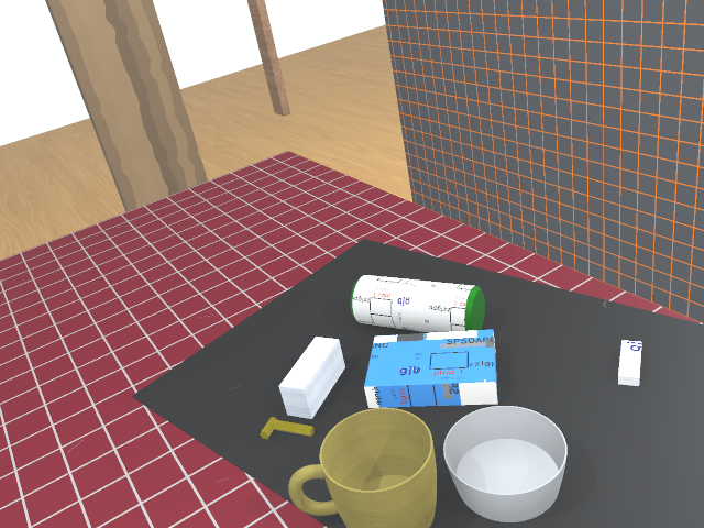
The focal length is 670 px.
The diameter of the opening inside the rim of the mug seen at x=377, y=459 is 3.1 inches.
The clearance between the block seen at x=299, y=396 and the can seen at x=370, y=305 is 2.3 inches.
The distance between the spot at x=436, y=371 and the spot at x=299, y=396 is 4.9 inches.
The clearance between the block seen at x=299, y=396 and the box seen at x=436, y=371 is 1.3 inches.
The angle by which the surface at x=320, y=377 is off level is 89 deg.
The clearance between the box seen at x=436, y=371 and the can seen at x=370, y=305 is 0.2 inches.
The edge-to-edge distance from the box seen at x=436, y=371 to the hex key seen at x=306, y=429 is 2.1 inches.
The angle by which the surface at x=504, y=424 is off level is 80 deg.
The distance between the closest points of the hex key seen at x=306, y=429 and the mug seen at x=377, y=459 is 3.0 inches.
